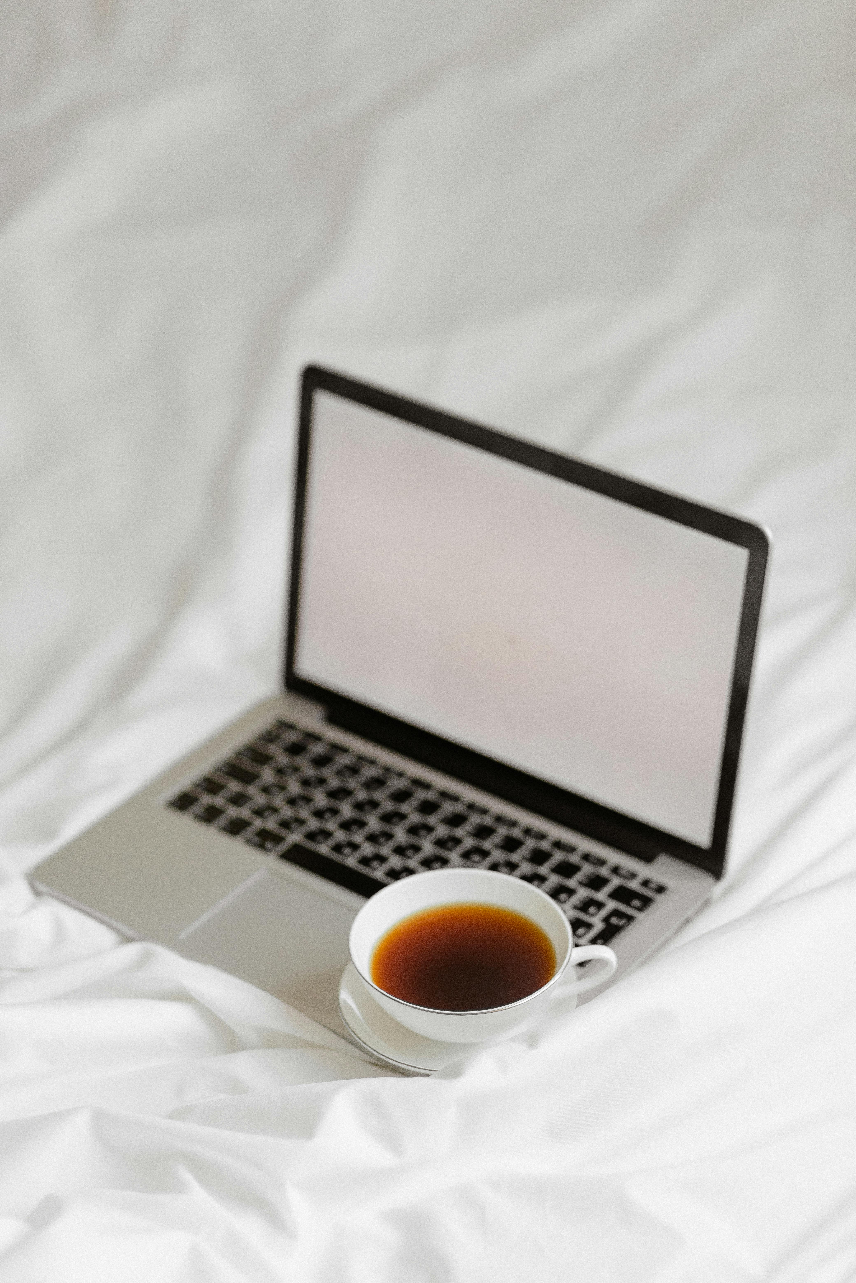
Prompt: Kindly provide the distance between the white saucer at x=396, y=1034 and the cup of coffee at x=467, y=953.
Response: About 5.5 cm

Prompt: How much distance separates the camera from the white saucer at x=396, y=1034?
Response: About 121.6 cm

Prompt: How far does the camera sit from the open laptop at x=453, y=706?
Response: About 142.4 cm

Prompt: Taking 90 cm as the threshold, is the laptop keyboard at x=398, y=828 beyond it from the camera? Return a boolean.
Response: True

